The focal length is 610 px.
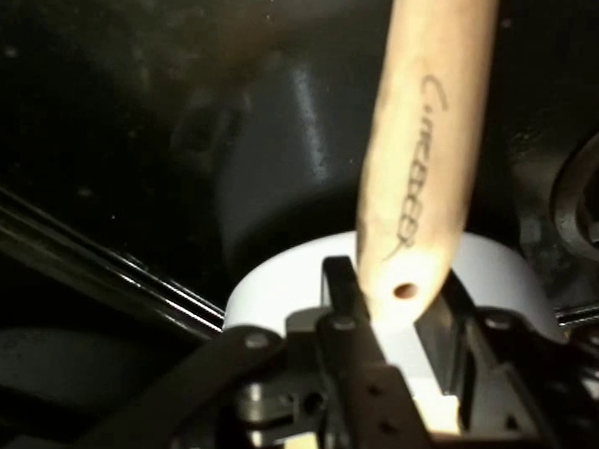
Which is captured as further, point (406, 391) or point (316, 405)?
point (316, 405)

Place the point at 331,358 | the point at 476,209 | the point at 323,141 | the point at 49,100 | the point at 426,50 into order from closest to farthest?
1. the point at 331,358
2. the point at 426,50
3. the point at 49,100
4. the point at 323,141
5. the point at 476,209

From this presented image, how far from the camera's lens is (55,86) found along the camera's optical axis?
27.3cm

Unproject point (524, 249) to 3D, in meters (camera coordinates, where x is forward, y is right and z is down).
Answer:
(0.430, 0.155, 0.017)

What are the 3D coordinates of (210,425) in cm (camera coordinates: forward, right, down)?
(9.9, -1.5, 3.3)

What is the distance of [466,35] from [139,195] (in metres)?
0.243

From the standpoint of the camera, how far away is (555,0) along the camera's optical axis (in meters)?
0.253

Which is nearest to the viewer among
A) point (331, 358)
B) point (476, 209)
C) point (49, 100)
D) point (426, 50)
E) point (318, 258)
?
point (331, 358)

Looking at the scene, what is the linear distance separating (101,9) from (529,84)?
0.193m

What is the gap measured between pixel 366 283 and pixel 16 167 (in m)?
0.237

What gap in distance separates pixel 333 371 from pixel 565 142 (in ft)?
0.894

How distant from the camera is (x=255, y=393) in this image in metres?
0.112

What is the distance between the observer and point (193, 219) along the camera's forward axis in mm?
371

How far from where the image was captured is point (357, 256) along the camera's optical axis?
0.155m

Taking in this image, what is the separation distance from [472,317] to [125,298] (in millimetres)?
315

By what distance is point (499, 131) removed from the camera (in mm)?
321

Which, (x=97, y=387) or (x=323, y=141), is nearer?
(x=323, y=141)

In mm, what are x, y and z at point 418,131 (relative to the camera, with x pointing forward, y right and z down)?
(142, 27, -21)

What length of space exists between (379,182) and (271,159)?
0.185 metres

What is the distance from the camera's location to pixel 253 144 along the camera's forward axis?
31.7 centimetres

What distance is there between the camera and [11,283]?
343 mm

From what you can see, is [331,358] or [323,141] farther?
[323,141]

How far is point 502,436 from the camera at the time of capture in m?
0.106
